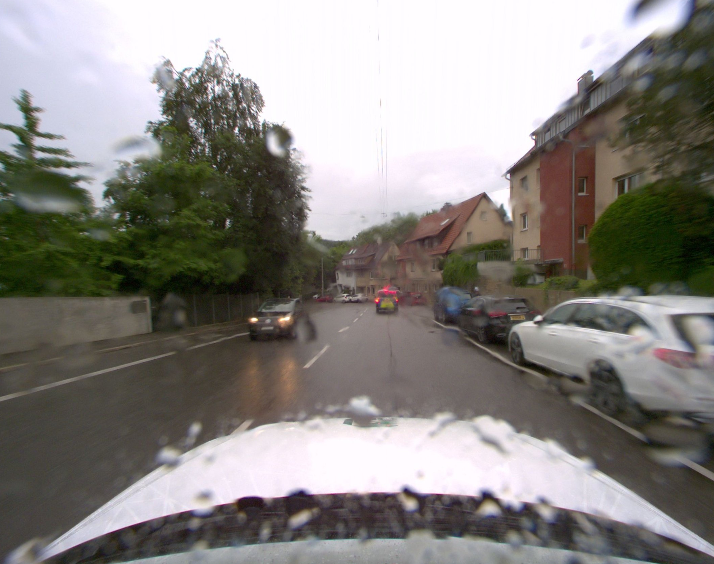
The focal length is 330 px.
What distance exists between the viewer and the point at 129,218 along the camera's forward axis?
17087mm

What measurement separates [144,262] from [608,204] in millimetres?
17325

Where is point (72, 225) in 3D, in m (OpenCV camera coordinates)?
(-12.57, -2.43, 14.96)

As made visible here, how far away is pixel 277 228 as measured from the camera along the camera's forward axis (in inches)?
731

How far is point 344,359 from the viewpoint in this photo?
7.86 m

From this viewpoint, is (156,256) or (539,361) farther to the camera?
(156,256)

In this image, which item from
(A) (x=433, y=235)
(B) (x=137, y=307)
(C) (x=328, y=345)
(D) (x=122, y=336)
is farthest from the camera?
(A) (x=433, y=235)

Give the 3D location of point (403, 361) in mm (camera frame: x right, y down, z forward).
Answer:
(1065, 1794, 7354)

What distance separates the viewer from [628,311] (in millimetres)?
3993

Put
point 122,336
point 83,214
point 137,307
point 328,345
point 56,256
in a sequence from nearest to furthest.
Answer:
1. point 328,345
2. point 56,256
3. point 122,336
4. point 137,307
5. point 83,214

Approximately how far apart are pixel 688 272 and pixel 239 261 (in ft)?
58.1

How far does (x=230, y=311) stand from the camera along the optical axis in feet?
68.5

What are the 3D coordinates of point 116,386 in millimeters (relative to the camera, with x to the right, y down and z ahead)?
(-4230, 1825, 5841)

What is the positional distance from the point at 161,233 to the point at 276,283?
1244 cm

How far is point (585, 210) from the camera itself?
17983 millimetres

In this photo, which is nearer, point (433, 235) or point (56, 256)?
point (56, 256)

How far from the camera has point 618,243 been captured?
27.2 feet

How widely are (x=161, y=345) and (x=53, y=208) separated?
22.7 ft

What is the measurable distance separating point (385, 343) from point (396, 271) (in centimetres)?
4480

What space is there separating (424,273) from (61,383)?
131ft

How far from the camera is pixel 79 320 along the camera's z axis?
414 inches

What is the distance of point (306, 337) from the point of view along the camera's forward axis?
39.4ft

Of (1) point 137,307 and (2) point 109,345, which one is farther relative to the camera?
(1) point 137,307
